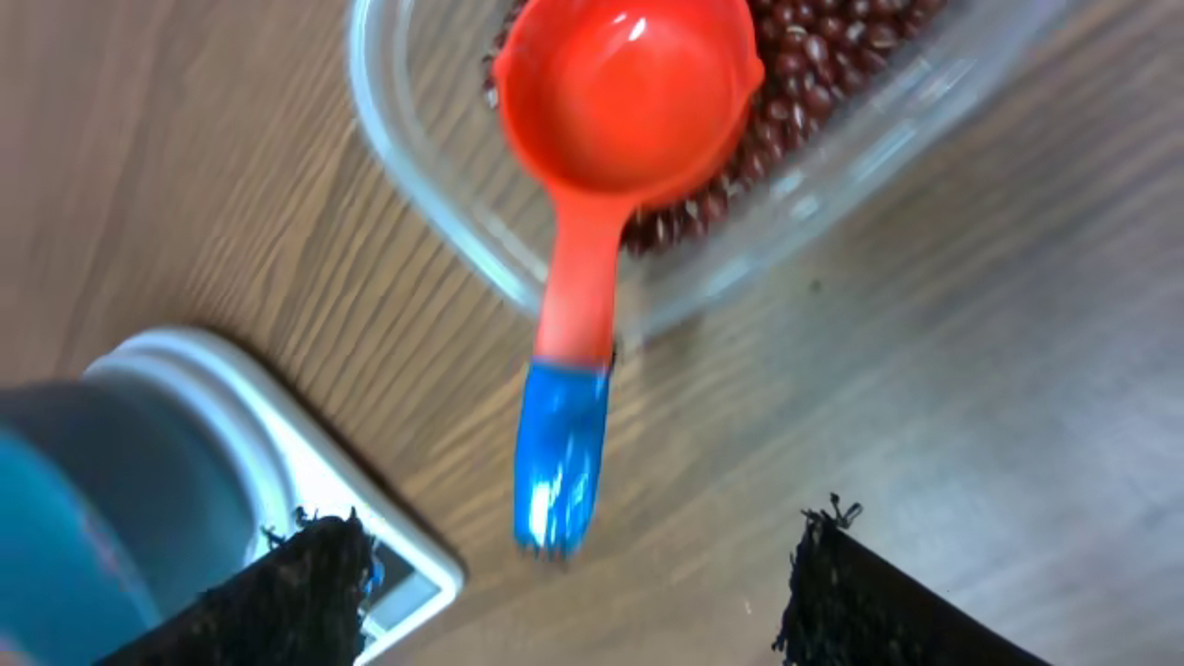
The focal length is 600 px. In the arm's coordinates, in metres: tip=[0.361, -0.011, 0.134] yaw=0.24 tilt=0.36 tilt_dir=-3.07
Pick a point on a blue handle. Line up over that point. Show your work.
Blue handle: pixel (565, 400)
Where the gripper would land: (722, 296)
Offset right in the picture ≈ -0.026 m
Offset up in the picture ≈ -0.005 m
Picture right, in the arm's axes = (cos(yaw), sin(yaw)) = (cos(0.24), sin(0.24)) = (0.971, 0.238)
Picture up, in the arm's axes = (-sin(yaw), cos(yaw)) = (-0.238, 0.971)
Move = offset right × picture right + offset up × picture up = -0.026 × (0.971, 0.238) + (-0.005) × (-0.238, 0.971) = (-0.024, -0.011) m
Goal = tip + move = (0.361, -0.011) + (-0.024, -0.011) = (0.337, -0.022) m
Length of the move = √((-0.024)² + (-0.011)²) = 0.026 m
Lined up before moving (within 0.02 m)? 0.026 ≥ 0.02, so no
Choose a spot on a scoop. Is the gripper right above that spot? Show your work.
Scoop: pixel (631, 74)
Where the gripper would land: (722, 296)
Offset right in the picture ≈ -0.025 m
Offset up in the picture ≈ 0.072 m
Picture right, in the arm's axes = (cos(yaw), sin(yaw)) = (cos(0.24), sin(0.24)) = (0.971, 0.238)
Picture up, in the arm's axes = (-sin(yaw), cos(yaw)) = (-0.238, 0.971)
Move = offset right × picture right + offset up × picture up = -0.025 × (0.971, 0.238) + 0.072 × (-0.238, 0.971) = (-0.041, 0.064) m
Goal = tip + move = (0.361, -0.011) + (-0.041, 0.064) = (0.320, 0.053) m
Length of the move = √((-0.041)² + 0.064²) = 0.076 m
Lined up (within 0.02 m)? 0.076 ≥ 0.02, so no
